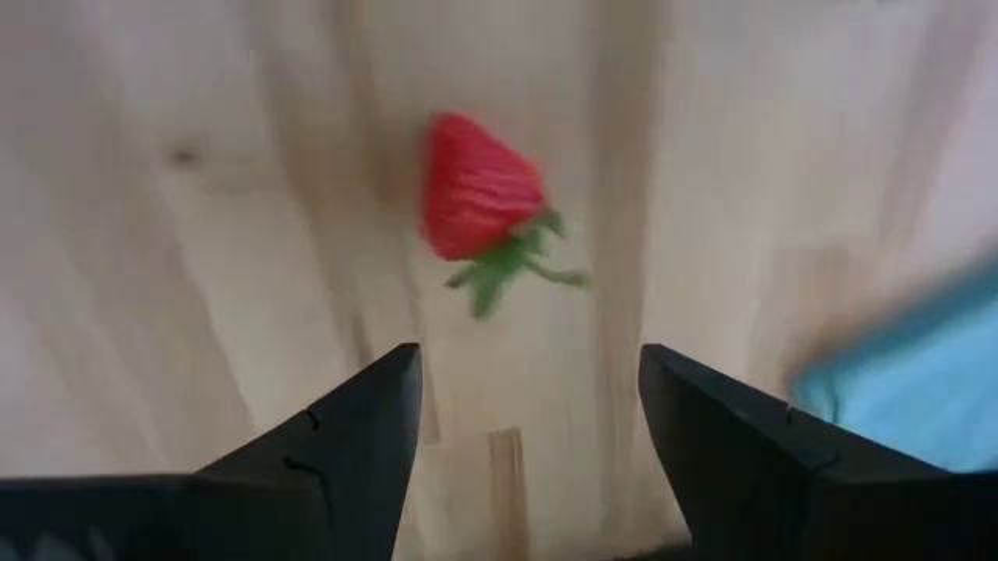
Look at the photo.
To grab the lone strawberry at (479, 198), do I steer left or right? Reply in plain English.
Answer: My answer: left.
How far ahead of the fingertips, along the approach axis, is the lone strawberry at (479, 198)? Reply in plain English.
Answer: Roughly 0.028m ahead of the tips.
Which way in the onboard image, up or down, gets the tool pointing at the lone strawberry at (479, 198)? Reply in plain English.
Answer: Move the hand up.
